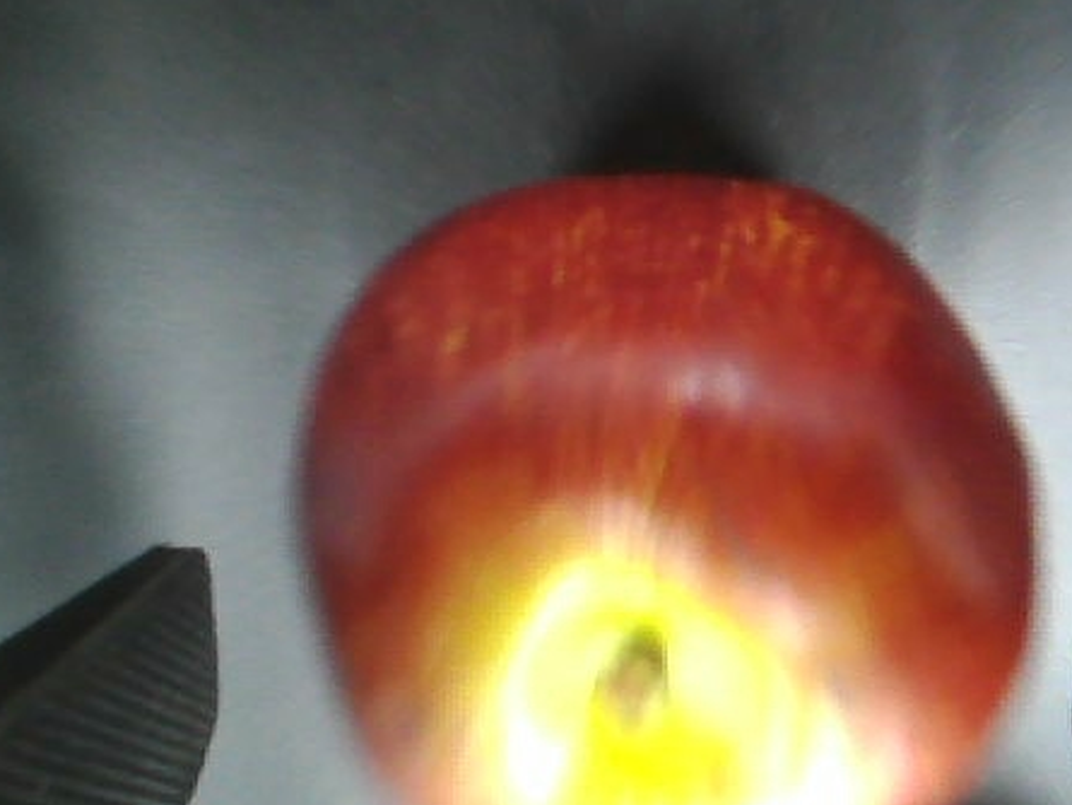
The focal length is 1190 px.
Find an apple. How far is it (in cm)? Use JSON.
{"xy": [670, 507], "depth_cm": 10.2}
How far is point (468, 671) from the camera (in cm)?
10.5
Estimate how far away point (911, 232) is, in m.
0.18
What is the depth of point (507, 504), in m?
0.10
